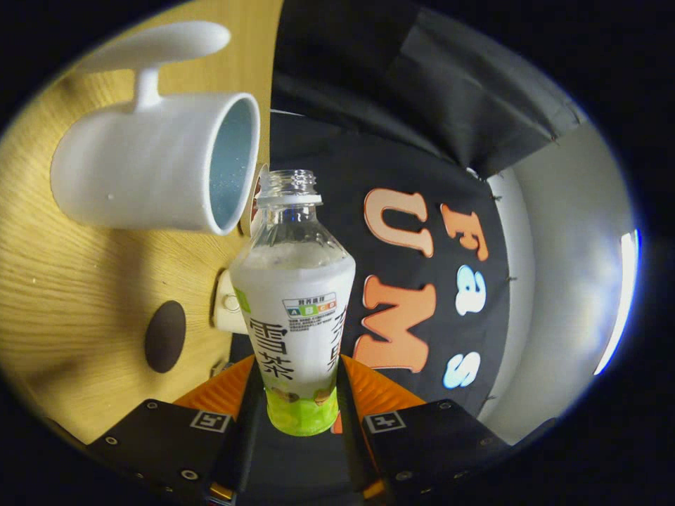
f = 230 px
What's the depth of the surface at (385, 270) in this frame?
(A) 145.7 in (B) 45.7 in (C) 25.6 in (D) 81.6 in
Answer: C
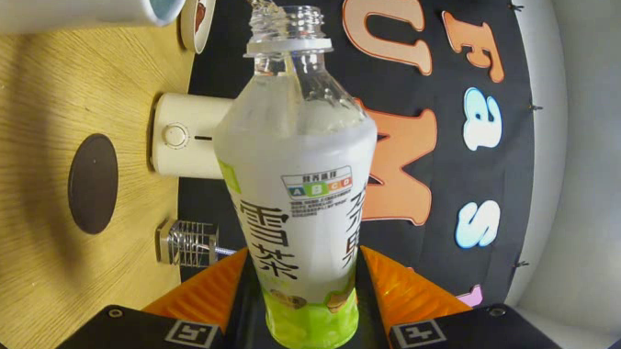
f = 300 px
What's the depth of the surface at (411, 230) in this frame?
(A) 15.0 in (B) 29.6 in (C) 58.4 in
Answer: B
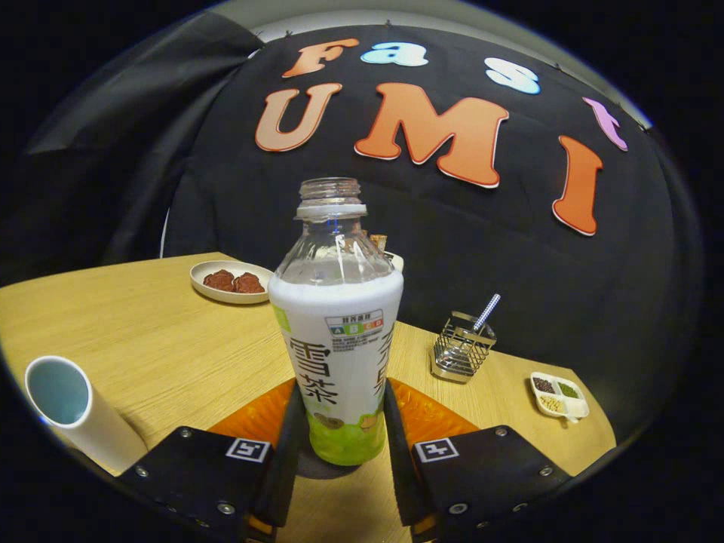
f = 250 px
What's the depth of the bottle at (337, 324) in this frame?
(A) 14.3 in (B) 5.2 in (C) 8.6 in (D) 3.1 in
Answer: D
